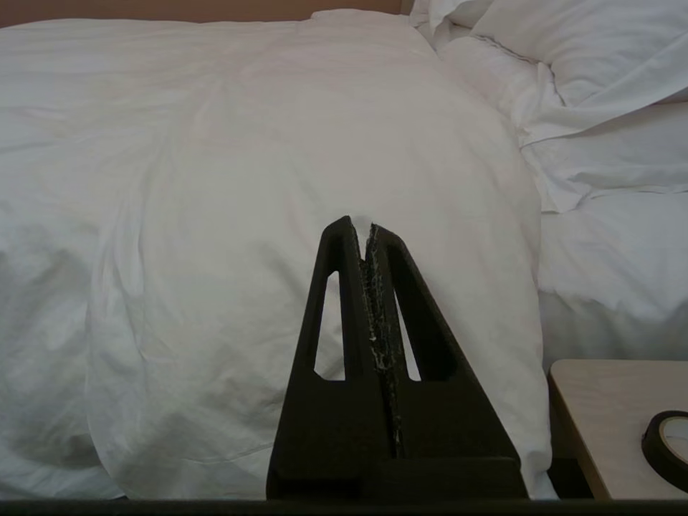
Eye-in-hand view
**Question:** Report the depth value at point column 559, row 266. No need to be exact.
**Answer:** 43 centimetres

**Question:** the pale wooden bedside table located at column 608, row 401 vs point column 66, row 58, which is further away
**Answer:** Point column 66, row 58

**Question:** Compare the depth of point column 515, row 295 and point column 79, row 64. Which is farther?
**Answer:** Point column 79, row 64

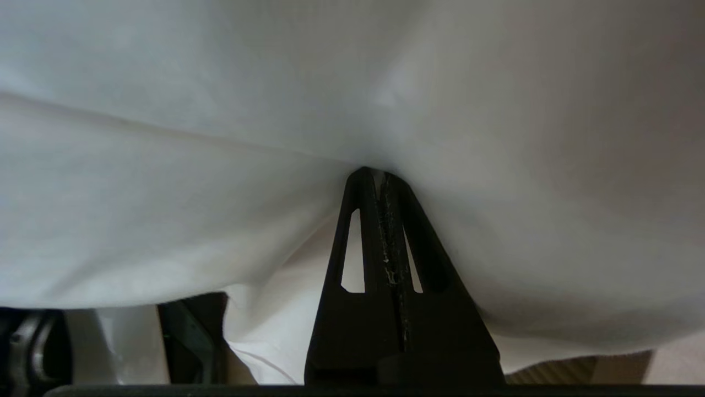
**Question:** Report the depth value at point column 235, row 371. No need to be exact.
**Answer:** 44 centimetres

